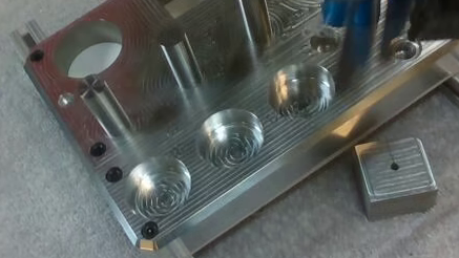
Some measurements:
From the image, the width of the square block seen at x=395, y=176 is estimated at 4 centimeters.
